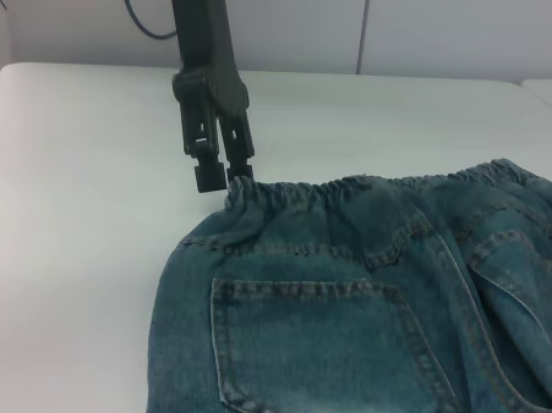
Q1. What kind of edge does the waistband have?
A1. Gathered and elastic-looking

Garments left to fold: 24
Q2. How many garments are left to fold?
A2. There are 24 garments left to fold.

Q3. Checking: how far is the shorts near (380, 187) from my camera right now? [centimetres]
A3. 51.7

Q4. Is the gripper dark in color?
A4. Yes, it's dark.

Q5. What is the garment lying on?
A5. A plain white surface

